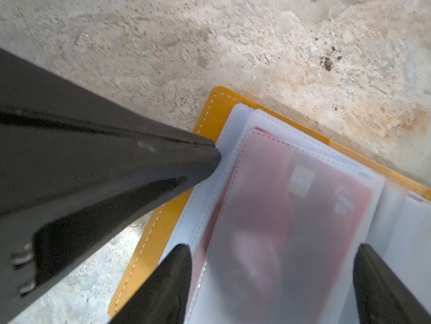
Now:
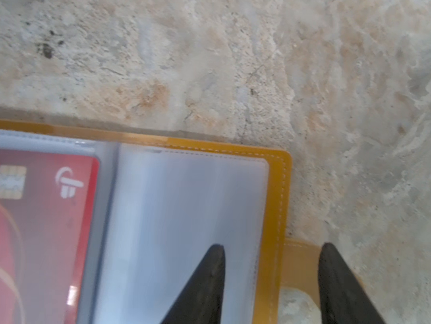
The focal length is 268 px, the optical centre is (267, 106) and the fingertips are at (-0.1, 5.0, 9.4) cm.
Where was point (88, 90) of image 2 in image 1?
[356, 104]
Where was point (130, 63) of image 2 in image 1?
[395, 84]
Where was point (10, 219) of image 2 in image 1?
[292, 212]
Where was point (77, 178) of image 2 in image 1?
[350, 200]
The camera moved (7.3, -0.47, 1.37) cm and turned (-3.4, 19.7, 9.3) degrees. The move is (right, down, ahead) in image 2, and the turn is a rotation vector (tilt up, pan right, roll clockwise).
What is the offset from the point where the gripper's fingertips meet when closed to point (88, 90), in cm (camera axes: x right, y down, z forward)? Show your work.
In image 1: (356, 104)
Lens distortion: small
With the camera's turn undone = (356, 104) rotated by (3.4, -19.7, -9.3) degrees = (259, 82)
Parallax in x = 259 − 88 = 171 px
Pixels from centre = 259 − 267 = -8 px
Depth = (focal length × move right − pixels from centre × move ahead) / parallax = (268 × 7.3 − (-8) × 1.37) / 171 = (1956.4 − (-10.96)) / 171 = 1967.36 / 171 = 11.5 cm
Right of the camera = (x − centre x) × depth / focal length = (88 − 267) × 11.5 / 268 = -7.7 cm
Down from the camera = (y − centre y) × depth / focal length = (90 − 106) × 11.5 / 268 = -0.7 cm
Offset = (right, down, depth) − fingertips = (-7.7, -0.7, 11.5) − (-0.1, 5.0, 9.4) = (-7.6, -5.7, 2.1) cm
If I closed now, would that point be between the fingertips? no
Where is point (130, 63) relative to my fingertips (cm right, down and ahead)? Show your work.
In image 1: (395, 84)
Lens distortion: small
With the camera's turn undone = (395, 84) rotated by (3.4, -19.7, -9.3) degrees = (289, 59)
Parallax in x = 289 − 130 = 159 px
Pixels from centre = 289 − 267 = 22 px
Depth = (focal length × move right − pixels from centre × move ahead) / parallax = (268 × 7.3 − 22 × 1.37) / 159 = (1956.4 − 30.14) / 159 = 1926.26 / 159 = 12.1 cm
Right of the camera = (x − centre x) × depth / focal length = (130 − 267) × 12.1 / 268 = -6.2 cm
Down from the camera = (y − centre y) × depth / focal length = (63 − 106) × 12.1 / 268 = -1.9 cm
Offset = (right, down, depth) − fingertips = (-6.2, -1.9, 12.1) − (-0.1, 5.0, 9.4) = (-6.1, -6.9, 2.7) cm
If I closed now, would that point be between the fingertips? no
